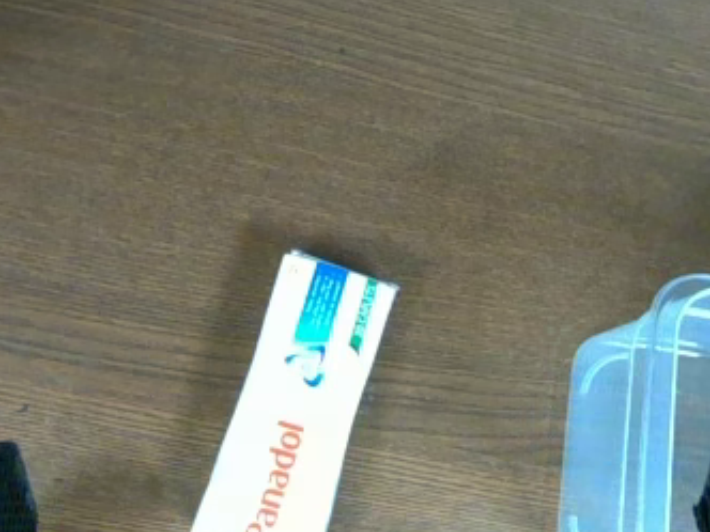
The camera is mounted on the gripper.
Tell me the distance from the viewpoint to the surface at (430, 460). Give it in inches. 12.4 in.
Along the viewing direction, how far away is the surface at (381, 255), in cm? 33.4 cm.
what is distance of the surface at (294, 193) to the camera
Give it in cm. 33.6 cm.
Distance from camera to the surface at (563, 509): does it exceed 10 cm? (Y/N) Y.
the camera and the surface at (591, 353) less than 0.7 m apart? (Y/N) Y.
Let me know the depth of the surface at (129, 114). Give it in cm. 33.5 cm.
